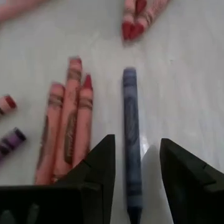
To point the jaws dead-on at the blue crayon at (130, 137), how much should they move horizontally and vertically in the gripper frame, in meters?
Left 0.004 meters and up 0.001 meters.
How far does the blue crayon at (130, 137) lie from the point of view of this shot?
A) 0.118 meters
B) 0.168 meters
A)
